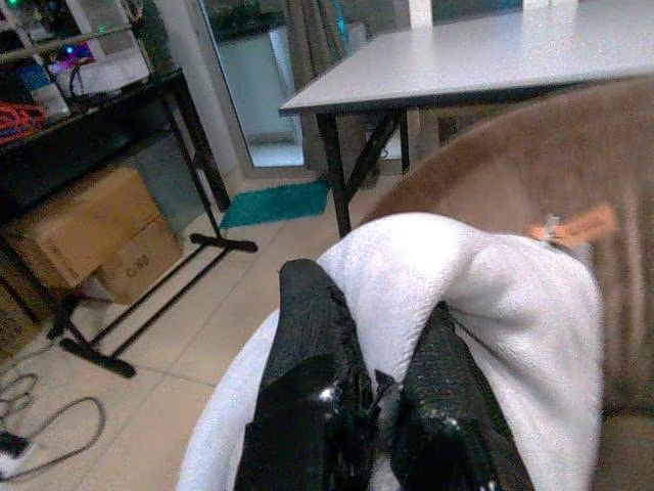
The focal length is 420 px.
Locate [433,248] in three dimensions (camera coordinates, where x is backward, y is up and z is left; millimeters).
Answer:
(-76, -1, -19)

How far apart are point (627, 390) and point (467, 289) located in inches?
20.95

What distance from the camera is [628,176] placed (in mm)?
428

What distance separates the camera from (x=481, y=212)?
432 millimetres

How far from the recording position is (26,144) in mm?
1109

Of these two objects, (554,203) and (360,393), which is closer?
(360,393)

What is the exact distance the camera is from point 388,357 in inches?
2.54

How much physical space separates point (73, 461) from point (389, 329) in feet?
4.24

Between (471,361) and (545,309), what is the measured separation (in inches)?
1.79

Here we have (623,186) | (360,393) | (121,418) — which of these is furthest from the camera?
(121,418)

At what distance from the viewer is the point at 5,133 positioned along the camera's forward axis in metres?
1.00

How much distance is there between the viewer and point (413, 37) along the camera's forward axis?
3.340 feet

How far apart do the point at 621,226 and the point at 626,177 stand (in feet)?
0.17

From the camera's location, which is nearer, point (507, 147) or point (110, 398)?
point (507, 147)

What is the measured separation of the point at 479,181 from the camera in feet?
1.46

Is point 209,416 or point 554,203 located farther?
point 554,203

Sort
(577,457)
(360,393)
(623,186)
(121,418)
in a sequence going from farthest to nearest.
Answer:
1. (121,418)
2. (623,186)
3. (577,457)
4. (360,393)

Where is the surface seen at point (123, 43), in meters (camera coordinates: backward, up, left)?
(-1.389, 0.675, 0.697)

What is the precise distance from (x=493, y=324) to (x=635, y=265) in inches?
17.42

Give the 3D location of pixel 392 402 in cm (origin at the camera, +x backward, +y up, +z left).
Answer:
(-6.3, -2.5, -1.0)

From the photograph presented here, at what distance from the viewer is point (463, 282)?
0.08 meters

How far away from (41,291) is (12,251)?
139mm

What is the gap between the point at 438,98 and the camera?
0.62 meters
